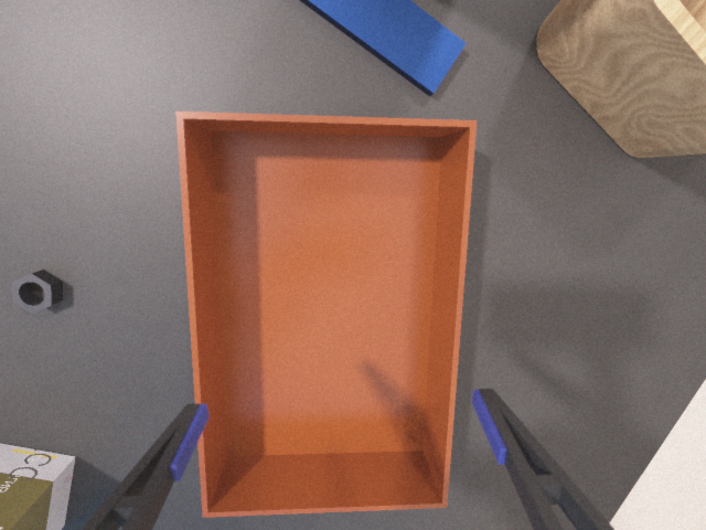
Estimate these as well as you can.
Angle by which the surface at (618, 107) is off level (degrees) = 90 degrees
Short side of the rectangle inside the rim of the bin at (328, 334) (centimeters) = 10.2cm
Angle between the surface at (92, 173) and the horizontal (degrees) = 0 degrees
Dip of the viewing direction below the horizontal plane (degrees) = 77 degrees
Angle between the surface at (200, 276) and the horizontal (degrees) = 90 degrees
